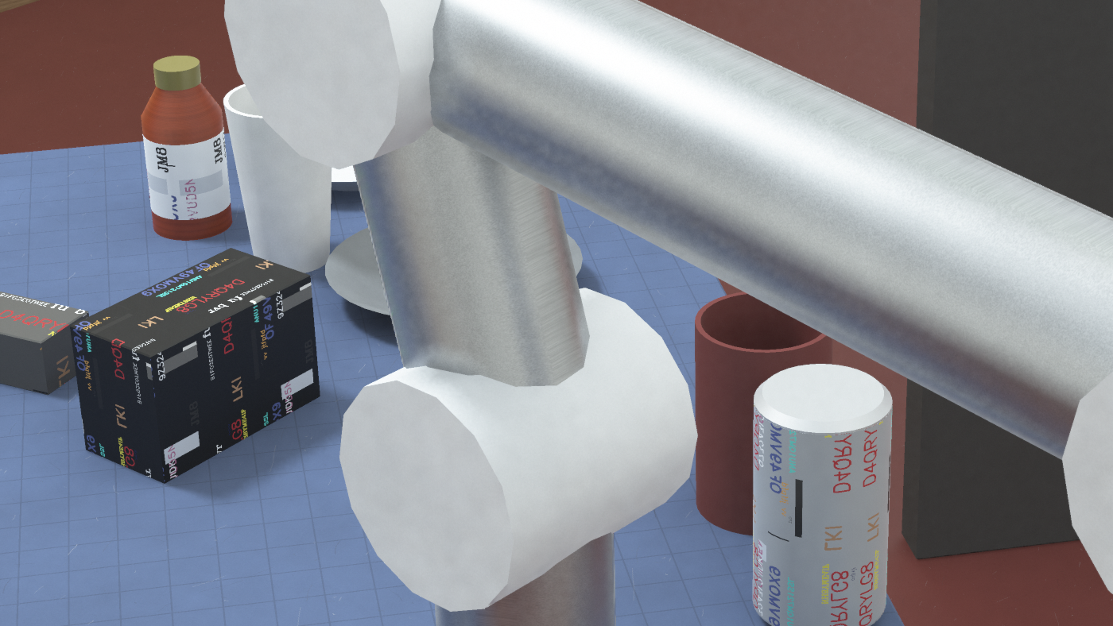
| estimated depth of the cup near (279, 190) (feet) | 5.2 |
| the can near (821, 496) to the box near (195, 363) straight line (feet) | 1.2 |
| farther of the bottle near (185, 154) and the box near (195, 363) | bottle |
| farthest of the point at (46, 392) and the can near (821, 496) | point at (46, 392) |
| distant one of the point at (257, 368), the point at (535, 577) | point at (257, 368) |
| the point at (223, 287) distance from viewpoint (feet) | 4.7 |
| the point at (211, 267) depth from viewpoint (feet) | 4.8 |
| distance camera to the point at (219, 446) (feet) | 4.7 |
